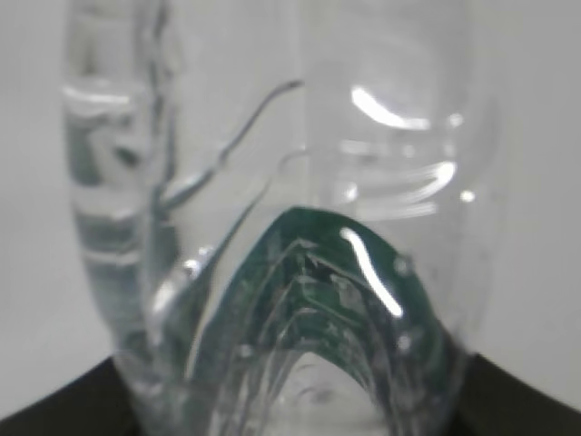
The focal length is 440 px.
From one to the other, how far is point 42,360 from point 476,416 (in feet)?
0.888

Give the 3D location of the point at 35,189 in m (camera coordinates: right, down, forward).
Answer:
(-0.137, -0.006, 0.240)

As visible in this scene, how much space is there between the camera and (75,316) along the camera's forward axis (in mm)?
288

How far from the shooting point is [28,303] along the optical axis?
245mm

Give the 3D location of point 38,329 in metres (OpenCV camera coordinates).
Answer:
(-0.145, 0.073, 0.256)

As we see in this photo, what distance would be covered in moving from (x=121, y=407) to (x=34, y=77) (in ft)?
0.718

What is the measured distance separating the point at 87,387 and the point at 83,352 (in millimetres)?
265

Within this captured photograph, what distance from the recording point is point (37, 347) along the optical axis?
25.7cm

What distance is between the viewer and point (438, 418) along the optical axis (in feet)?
0.233

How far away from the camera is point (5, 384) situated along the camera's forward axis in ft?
0.776

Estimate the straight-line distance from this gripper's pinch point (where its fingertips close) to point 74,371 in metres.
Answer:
0.240

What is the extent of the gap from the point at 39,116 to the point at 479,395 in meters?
0.246

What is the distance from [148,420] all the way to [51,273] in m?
0.225

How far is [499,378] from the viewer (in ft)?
0.244

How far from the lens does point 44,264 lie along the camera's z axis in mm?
252

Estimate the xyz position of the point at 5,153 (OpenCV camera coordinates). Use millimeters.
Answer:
(-140, -24, 219)

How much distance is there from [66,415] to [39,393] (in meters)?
0.248

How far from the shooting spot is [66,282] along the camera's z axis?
0.274 meters

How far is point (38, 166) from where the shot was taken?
0.241 meters
